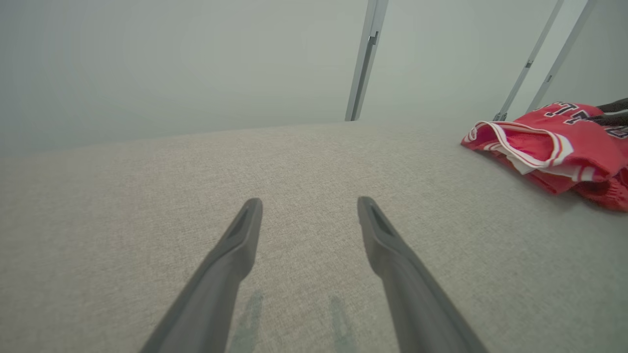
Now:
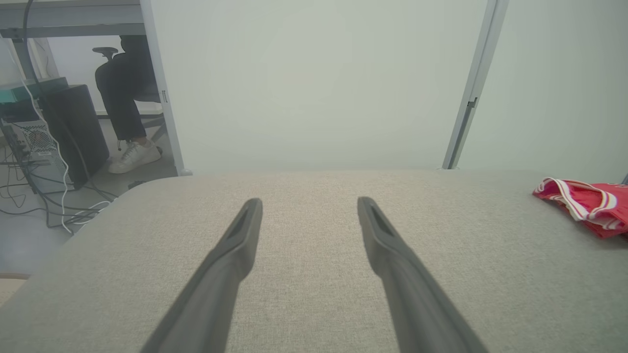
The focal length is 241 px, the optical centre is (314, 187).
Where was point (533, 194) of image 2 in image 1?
[461, 144]
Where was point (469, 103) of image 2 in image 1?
[370, 38]
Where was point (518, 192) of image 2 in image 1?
[445, 143]
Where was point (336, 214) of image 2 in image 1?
[156, 240]
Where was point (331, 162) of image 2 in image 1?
[203, 121]
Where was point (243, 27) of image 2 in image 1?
out of view
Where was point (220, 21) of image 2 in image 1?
out of view
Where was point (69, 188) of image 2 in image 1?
out of view
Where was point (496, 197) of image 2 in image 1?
[428, 153]
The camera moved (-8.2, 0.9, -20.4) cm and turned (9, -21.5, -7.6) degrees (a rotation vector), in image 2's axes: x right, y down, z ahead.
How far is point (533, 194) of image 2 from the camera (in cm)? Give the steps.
Same point in image 1: (461, 144)
Lens distortion: too large to triangulate
Depth ≈ 47.5 cm
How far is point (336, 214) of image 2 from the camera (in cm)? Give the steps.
Same point in image 1: (156, 240)
Lens distortion: small
Corrected for the turn = (156, 240) rotated by (-9, 21.5, 7.6) degrees = (253, 256)
Disparity in x = 253 − 336 = -83 px
Pixels from centre = 253 − 314 = -61 px
Depth = (focal length × move right − pixels from centre × move ahead) ÷ disparity = (241 × (-8.2) − (-61) × (-20.4)) ÷ (-83) = (-1976.2 − 1244.4) ÷ (-83) = -3220.6 ÷ (-83) = 38.8 cm
